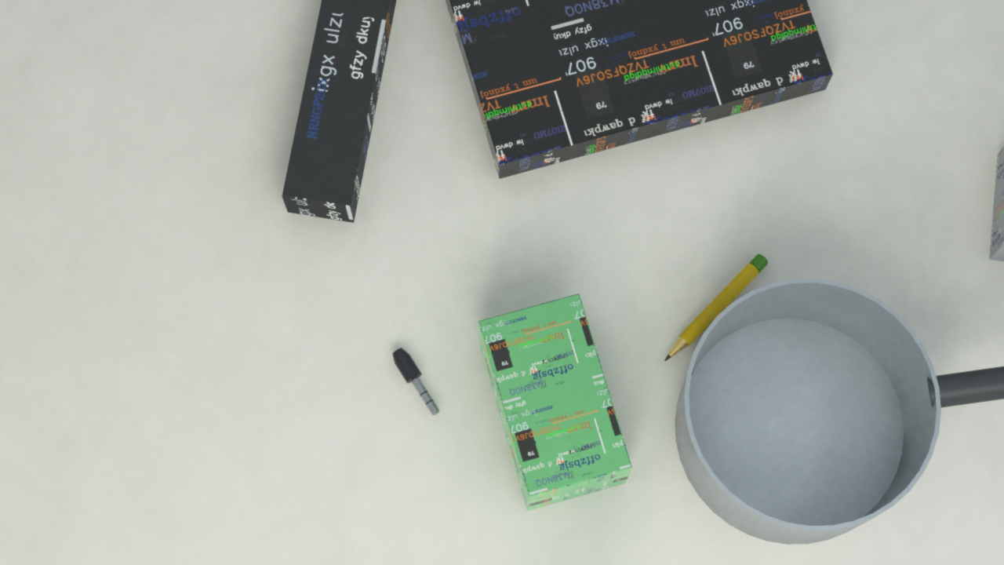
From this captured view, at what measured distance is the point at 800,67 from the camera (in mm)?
1371

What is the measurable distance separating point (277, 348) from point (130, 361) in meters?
0.105

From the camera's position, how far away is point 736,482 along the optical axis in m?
1.322

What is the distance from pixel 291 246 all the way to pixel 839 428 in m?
0.415

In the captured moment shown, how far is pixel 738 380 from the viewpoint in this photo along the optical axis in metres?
1.341

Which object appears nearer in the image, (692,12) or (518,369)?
(518,369)

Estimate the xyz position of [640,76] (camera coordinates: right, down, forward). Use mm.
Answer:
(101, -150, 1368)

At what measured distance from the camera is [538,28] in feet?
4.520

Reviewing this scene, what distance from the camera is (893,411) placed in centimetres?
133.6

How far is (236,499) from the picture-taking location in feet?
4.337

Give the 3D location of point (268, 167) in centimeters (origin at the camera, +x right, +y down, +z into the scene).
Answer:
(-17.2, -8.5, 138.5)

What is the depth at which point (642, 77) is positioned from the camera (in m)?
1.368

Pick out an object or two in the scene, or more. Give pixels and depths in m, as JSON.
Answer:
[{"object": "plug", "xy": [413, 377], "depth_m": 1.335}, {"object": "pot", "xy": [813, 410], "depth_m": 1.336}]

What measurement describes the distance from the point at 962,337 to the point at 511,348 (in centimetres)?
33.4

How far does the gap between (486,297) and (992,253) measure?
14.46 inches

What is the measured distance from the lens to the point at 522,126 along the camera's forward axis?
4.456ft
